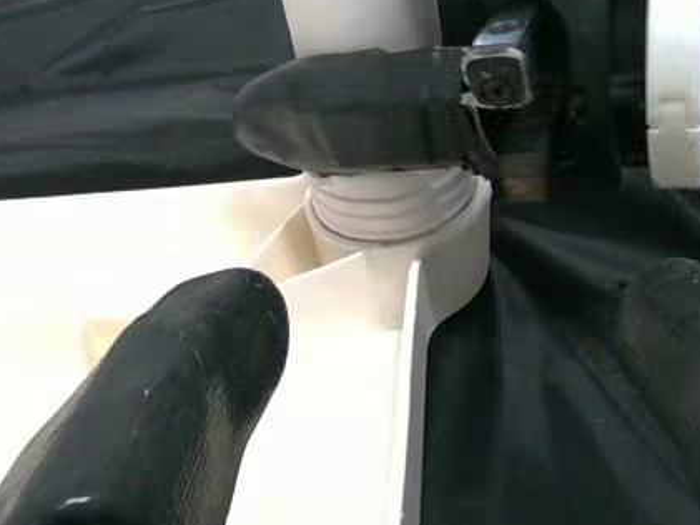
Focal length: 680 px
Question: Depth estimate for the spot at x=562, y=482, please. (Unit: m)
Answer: 0.158 meters

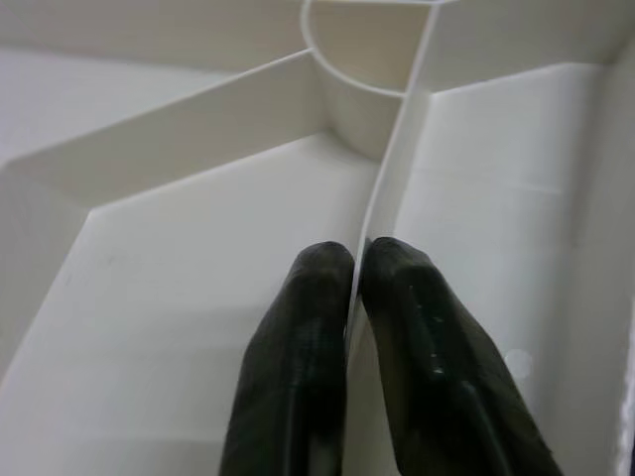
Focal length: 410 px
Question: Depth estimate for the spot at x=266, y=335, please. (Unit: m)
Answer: 0.067 meters

